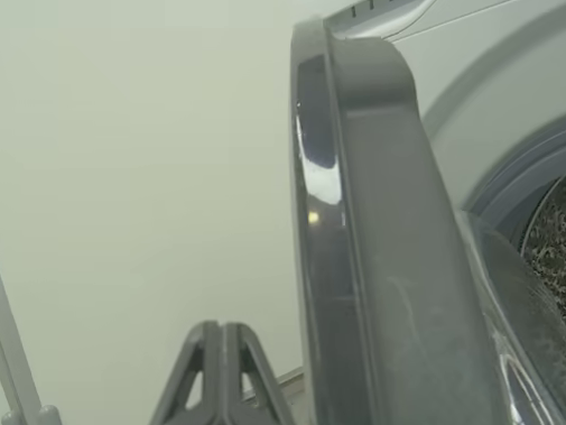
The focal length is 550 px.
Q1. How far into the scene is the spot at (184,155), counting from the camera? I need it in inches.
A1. 38.8 inches

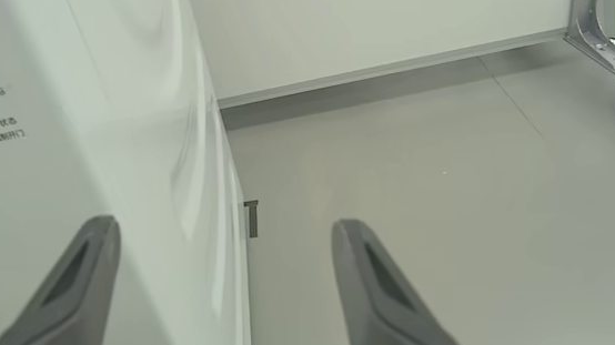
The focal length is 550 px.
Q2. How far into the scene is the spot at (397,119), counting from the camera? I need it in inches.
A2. 35.3 inches

